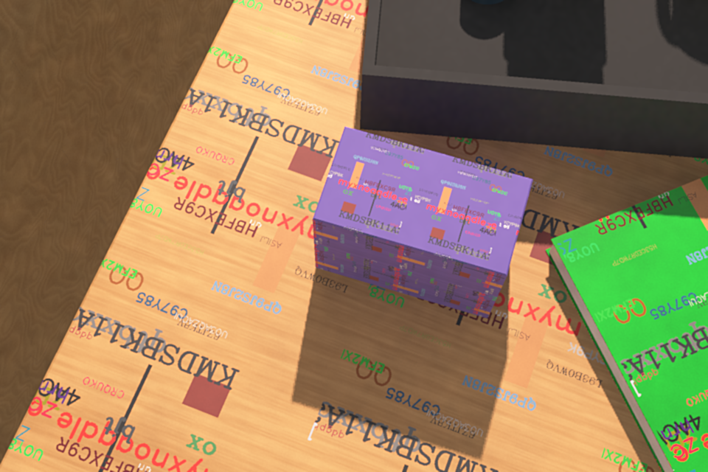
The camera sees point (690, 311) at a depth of 65.6 cm.
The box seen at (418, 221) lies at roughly 60.6 cm from the camera.
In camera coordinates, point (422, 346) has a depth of 66.7 cm.
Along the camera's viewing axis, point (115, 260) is 68.5 cm out.
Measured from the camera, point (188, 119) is 72.3 cm away.
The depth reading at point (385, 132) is 72.1 cm.
